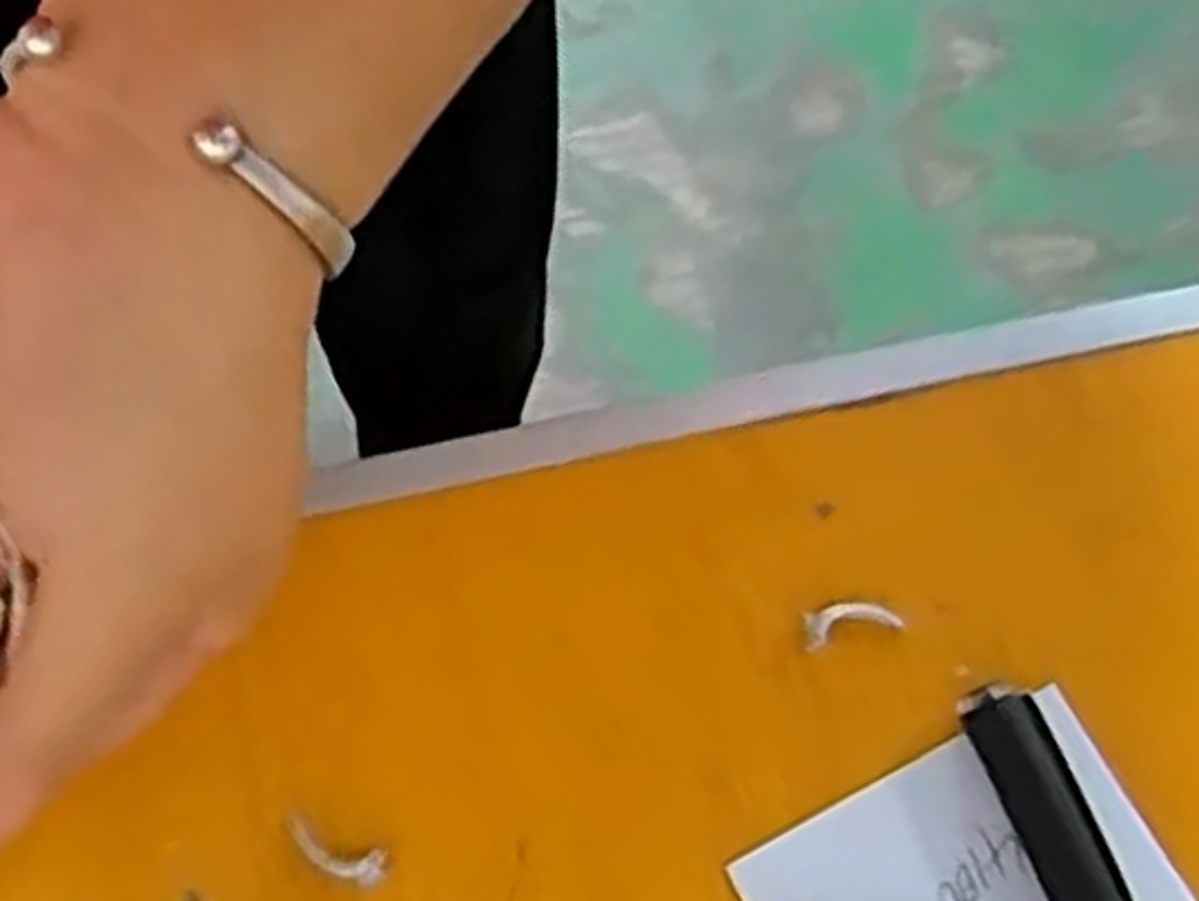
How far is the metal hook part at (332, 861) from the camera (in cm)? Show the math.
Opposite edges: (289, 832), (389, 871)
Actual size ≈ 2.0 cm
Size in pixels = √((389 - 289)² + (871 - 832)²) = 107 px
Focal length ≈ 1460 px
Depth = focal length · actual size / size in pixels = 1460 · 2.0 / 107 = 27.3 cm
